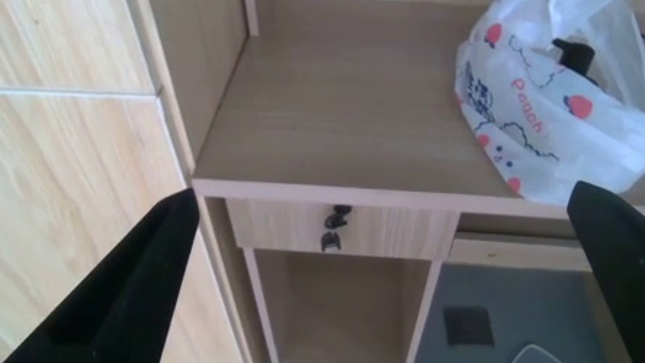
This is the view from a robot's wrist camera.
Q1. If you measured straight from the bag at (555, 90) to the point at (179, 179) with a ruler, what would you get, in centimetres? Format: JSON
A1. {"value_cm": 39.6}

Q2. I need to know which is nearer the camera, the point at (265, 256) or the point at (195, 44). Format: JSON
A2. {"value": "point at (195, 44)"}

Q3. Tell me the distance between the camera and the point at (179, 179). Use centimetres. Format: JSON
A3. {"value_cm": 52.0}

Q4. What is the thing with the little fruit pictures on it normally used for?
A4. It is normally used for carrying or holding items.

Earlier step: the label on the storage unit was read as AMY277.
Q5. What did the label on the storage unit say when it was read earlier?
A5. It said AMY277.

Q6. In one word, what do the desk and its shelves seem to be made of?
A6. Wood

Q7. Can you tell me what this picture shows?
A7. A gripper's two black fingers are in front of a wooden desk with a drawer and open compartments, with a white printed plastic bag on top and light tiles to the left.

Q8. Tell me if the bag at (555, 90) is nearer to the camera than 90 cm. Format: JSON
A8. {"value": true}

